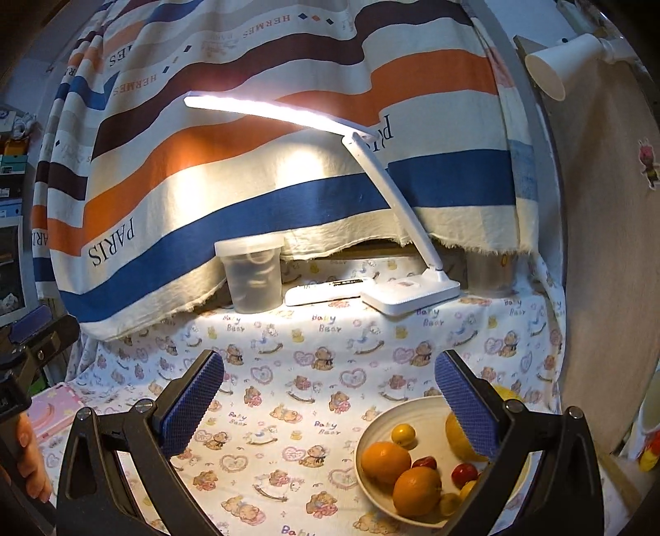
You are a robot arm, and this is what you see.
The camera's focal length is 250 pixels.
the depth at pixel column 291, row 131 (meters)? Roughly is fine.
Approximately 0.32 meters

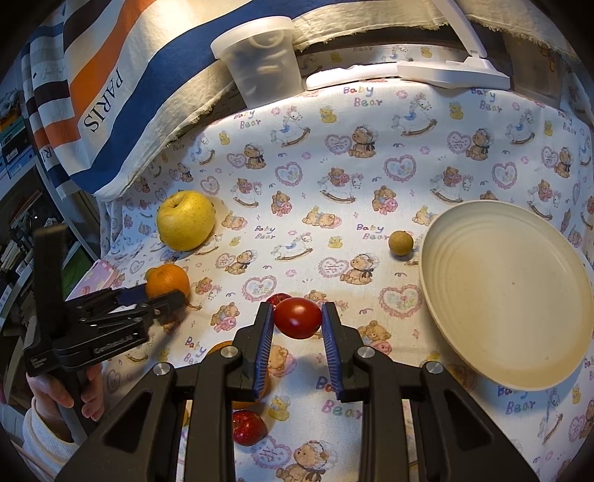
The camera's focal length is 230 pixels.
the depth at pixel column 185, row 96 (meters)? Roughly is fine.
Approximately 0.21 meters

